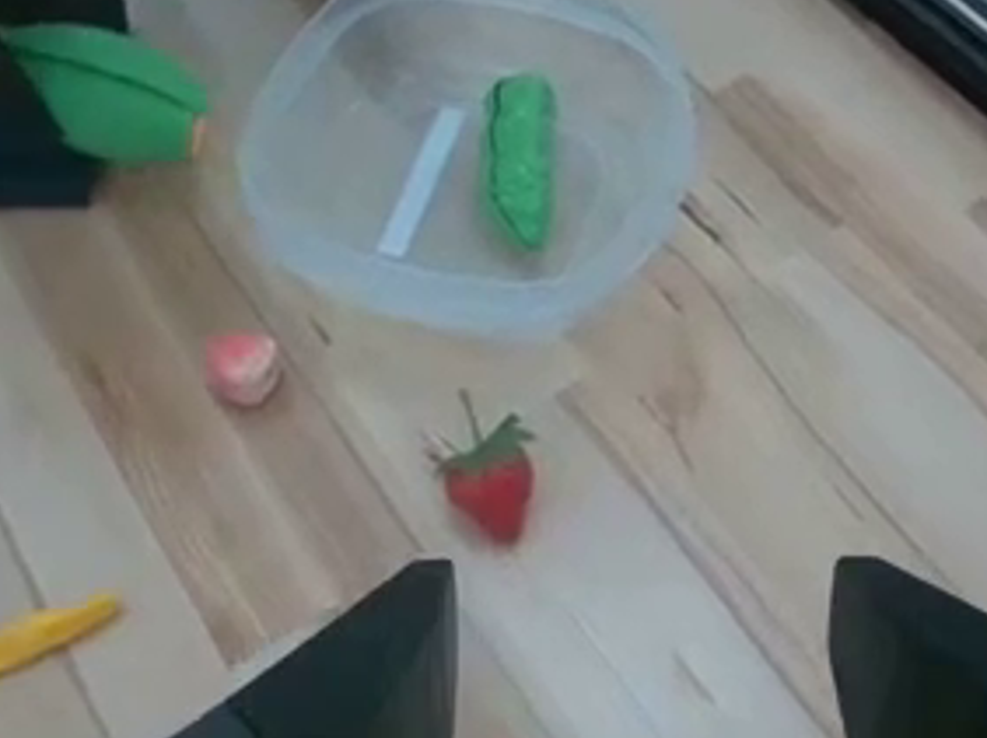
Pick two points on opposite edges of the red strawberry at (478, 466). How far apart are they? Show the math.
Actual span ~ 3.6 cm
Endpoints: (444, 456), (534, 484)
Span in pixels = sqrt((534 - 444)**2 + (484 - 456)**2) = 94 px
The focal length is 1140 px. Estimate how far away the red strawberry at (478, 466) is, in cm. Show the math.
Distance from the camera = focal length * actual span / span in pixels = 1140 * 3.6 / 94 = 43.7 cm
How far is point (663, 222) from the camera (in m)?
0.44
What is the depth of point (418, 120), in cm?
51.4
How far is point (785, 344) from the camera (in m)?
0.46
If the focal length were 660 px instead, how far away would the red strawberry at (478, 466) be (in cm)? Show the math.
Distance from the camera = focal length * actual span / span in pixels = 660 * 3.6 / 94 = 25.3 cm
